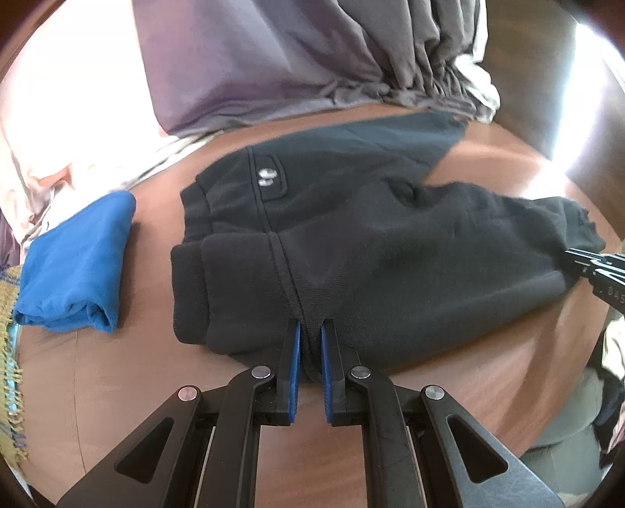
Let me know the depth of the spot at (385,249). 15.1 cm
What depth would a depth sensor at the camera report for the spot at (500,278)? 14.7 cm
Depth check: which is nearer the camera, the spot at (190,136) or the spot at (156,274)? the spot at (156,274)
